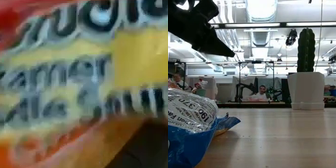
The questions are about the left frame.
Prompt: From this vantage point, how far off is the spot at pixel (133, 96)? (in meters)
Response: 0.092 m

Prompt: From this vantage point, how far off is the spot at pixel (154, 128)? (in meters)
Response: 0.088 m

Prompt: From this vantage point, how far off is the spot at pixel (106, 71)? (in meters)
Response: 0.097 m

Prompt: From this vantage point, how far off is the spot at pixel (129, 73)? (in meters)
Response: 0.093 m

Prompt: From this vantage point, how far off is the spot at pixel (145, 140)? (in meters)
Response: 0.080 m

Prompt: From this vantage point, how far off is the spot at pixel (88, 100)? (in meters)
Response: 0.098 m

